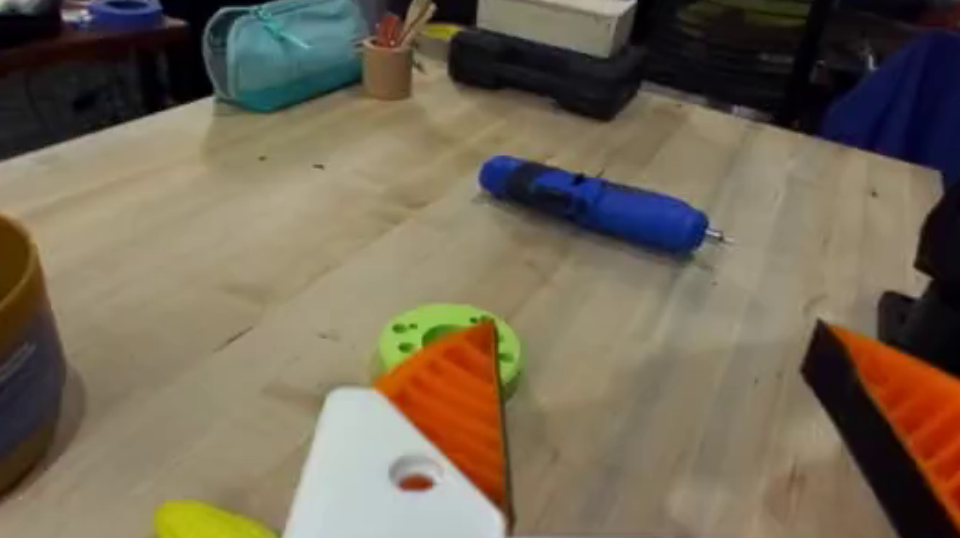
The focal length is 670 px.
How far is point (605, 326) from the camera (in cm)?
48.2
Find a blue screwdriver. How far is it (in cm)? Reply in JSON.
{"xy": [625, 211], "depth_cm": 57.0}
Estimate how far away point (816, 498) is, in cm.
37.2
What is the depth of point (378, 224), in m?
0.561
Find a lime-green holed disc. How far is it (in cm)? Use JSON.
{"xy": [429, 321], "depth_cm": 42.8}
